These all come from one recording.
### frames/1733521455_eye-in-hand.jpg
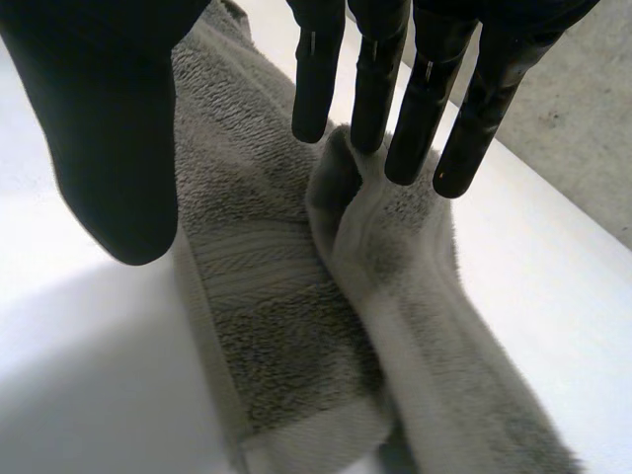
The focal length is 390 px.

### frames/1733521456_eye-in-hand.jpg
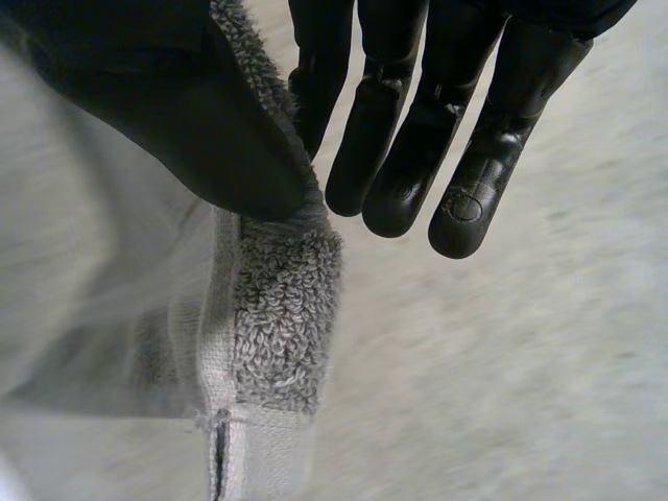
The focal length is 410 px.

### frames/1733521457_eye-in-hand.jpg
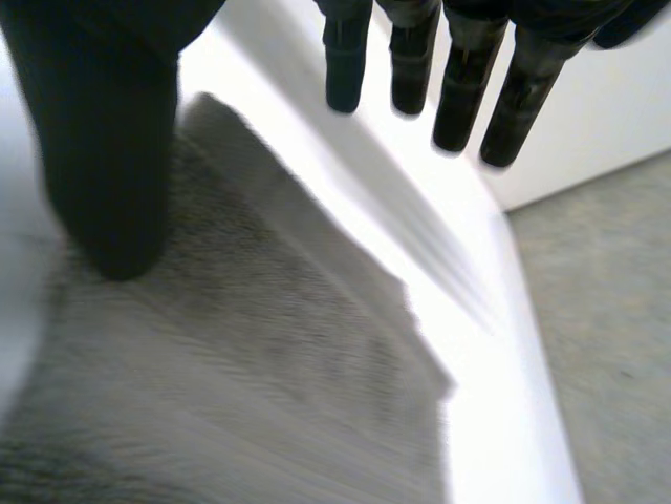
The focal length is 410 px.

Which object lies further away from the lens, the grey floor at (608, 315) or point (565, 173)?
Point (565, 173)
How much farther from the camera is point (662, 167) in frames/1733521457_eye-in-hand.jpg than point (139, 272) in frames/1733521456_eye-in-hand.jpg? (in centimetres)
15.2 centimetres
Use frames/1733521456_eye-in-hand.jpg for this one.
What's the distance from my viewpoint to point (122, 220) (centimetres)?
About 55.3 centimetres
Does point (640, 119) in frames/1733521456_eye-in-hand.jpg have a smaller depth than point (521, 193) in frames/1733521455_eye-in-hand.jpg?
No
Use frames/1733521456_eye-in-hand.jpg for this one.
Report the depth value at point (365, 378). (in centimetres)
About 57.5 centimetres
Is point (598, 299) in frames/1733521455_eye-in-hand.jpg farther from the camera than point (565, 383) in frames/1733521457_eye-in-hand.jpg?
No
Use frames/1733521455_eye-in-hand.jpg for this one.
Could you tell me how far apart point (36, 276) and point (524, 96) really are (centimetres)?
About 66.4 centimetres
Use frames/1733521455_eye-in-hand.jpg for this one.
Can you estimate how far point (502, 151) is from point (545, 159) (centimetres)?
About 7.2 centimetres
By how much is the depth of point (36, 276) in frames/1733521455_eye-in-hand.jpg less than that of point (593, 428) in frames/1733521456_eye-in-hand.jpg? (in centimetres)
35.7 centimetres
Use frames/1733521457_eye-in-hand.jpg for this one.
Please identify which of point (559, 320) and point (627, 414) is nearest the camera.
Point (627, 414)
